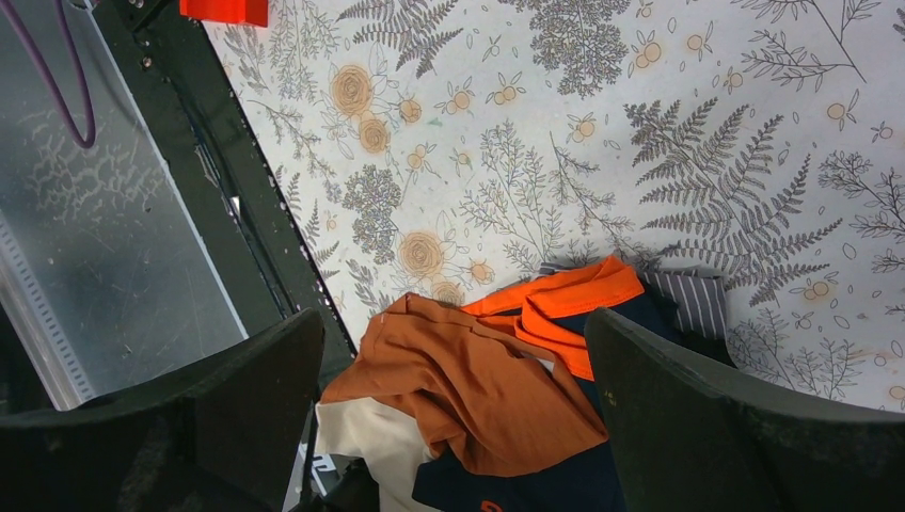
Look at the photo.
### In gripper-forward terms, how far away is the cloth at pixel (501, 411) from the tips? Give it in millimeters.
approximately 53 mm

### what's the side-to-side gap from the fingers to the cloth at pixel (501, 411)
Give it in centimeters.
3.4 cm to the right

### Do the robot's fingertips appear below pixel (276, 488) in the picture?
no

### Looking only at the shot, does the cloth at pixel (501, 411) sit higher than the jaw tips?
no

